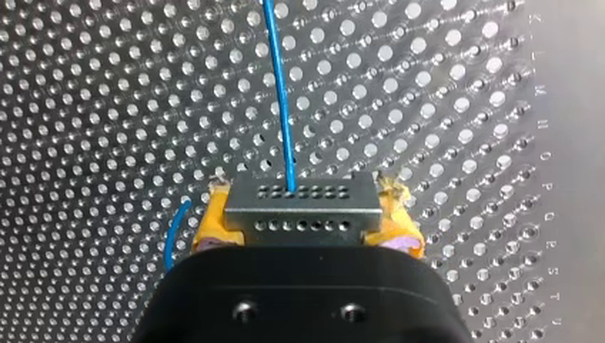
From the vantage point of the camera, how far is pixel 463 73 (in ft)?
0.847

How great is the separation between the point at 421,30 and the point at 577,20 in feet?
0.267

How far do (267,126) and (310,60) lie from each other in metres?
0.058

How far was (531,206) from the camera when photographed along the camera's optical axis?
0.274 meters

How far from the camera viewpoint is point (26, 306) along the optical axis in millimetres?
481

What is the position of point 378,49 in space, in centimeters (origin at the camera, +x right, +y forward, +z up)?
(4.9, 26.8, 8.0)

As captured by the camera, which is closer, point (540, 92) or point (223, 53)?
point (540, 92)

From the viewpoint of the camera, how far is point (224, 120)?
0.319 meters

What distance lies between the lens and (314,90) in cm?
29.0

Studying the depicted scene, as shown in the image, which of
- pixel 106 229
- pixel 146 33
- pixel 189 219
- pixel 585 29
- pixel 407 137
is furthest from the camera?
pixel 106 229

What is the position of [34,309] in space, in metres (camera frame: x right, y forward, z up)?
(-0.297, 0.478, -0.148)

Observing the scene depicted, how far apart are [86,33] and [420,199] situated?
28.0cm

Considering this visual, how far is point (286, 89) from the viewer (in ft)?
0.968

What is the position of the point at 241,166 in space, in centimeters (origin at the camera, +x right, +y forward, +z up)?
(-4.6, 33.0, 0.8)

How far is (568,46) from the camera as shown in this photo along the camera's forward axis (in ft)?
0.777

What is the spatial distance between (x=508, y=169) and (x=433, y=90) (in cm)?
6.9

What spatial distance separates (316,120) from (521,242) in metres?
0.159

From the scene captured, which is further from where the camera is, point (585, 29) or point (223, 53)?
point (223, 53)

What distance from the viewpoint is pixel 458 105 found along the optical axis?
10.46 inches

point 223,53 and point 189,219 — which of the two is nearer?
point 223,53

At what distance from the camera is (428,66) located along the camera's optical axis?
0.262 m

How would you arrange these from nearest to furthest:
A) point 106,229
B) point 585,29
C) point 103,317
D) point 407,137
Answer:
1. point 585,29
2. point 407,137
3. point 106,229
4. point 103,317

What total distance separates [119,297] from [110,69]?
22.6 centimetres
